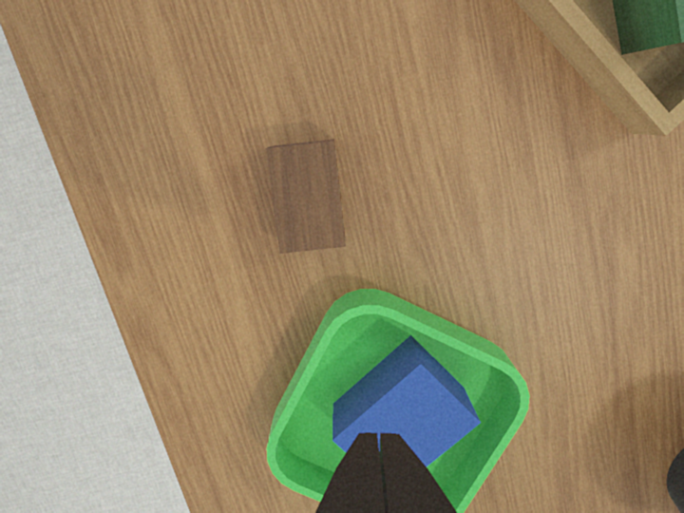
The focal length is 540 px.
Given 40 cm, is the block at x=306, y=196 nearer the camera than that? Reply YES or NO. YES
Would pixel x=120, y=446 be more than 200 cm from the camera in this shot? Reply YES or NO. NO
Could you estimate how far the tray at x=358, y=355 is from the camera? about 29 cm
